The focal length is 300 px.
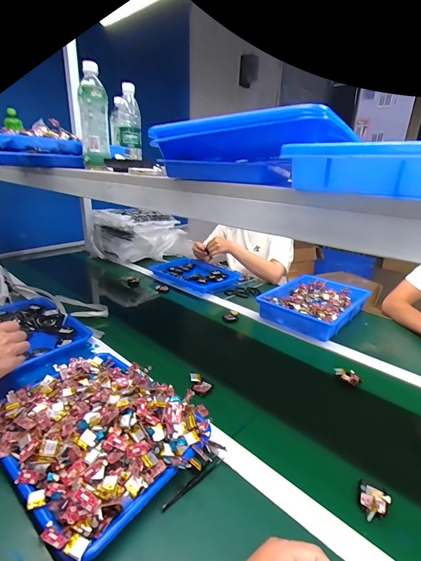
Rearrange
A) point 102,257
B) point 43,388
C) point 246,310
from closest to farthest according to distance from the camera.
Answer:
point 43,388, point 246,310, point 102,257

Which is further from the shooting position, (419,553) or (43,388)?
(43,388)

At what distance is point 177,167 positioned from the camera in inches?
17.22

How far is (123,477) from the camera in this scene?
15.63 inches

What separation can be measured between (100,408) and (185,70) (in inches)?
85.76

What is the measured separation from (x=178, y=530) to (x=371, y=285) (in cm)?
240.4

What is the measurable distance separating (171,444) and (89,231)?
47.21 inches

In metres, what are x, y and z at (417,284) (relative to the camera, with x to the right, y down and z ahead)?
(0.654, 0.011, 0.946)

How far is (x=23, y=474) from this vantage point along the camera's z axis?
15.75 inches

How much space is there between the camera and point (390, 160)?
0.845 ft

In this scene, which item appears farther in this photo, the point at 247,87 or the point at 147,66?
the point at 247,87

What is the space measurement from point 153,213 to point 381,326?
103.1 centimetres

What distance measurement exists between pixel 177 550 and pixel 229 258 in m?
1.13

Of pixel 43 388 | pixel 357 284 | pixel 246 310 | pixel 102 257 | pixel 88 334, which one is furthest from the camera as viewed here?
pixel 357 284

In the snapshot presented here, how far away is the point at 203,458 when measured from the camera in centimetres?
44.3

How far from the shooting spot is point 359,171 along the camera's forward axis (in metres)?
0.28

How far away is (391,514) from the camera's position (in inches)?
15.87

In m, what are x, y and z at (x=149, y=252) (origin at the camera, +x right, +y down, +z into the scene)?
(-0.270, -0.123, 1.329)

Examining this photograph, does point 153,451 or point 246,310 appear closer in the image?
point 153,451

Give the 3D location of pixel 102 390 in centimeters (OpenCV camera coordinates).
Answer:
(-18.8, 19.1, 51.8)

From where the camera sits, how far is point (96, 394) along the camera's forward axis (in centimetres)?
50.5

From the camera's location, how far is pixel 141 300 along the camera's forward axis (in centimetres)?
134.9

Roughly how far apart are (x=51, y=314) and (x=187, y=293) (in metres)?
0.44
